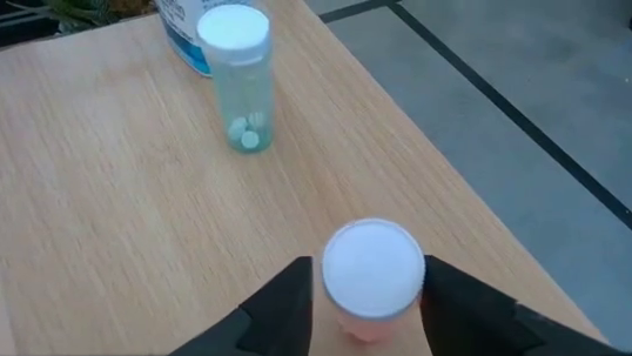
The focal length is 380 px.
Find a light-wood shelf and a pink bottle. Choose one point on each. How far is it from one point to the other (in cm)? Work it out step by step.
Light-wood shelf: at (102, 212), depth ≈ 16.2 cm
Pink bottle: at (371, 288), depth ≈ 9.1 cm
Offset across the image ≈ 11.0 cm
Depth offset = 16.2 - 9.1 = 7.1 cm
Straight-line distance = √(offset across the image² + depth offset²) = √(11.0² + 7.1²) = 13.1 cm
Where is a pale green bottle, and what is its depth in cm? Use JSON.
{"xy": [243, 87], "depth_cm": 14.7}
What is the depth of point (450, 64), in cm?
180.0
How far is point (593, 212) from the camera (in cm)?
144.2
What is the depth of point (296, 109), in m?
0.200
